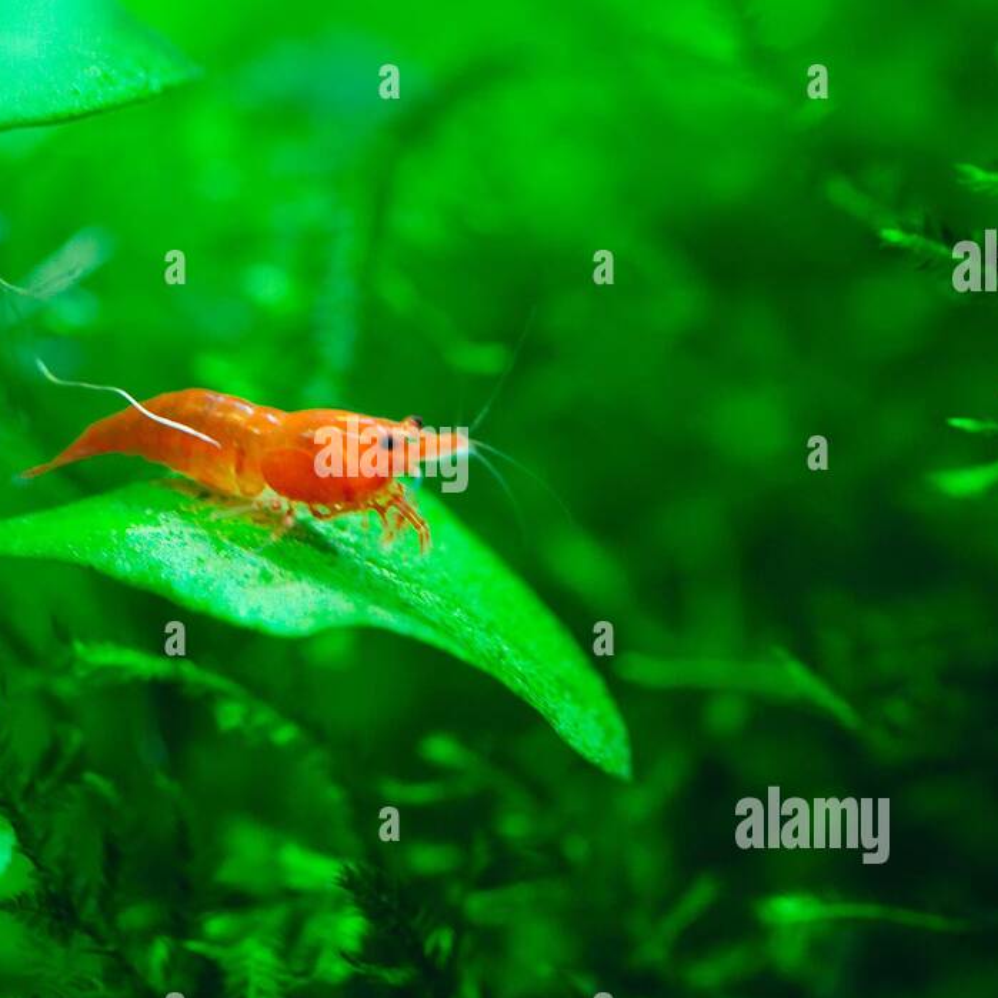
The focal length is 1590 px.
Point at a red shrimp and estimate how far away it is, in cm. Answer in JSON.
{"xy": [277, 456], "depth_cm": 8.1}
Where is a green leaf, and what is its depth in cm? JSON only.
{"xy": [321, 590], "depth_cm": 7.5}
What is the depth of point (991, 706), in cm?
10.6
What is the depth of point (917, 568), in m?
0.115
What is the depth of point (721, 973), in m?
0.098
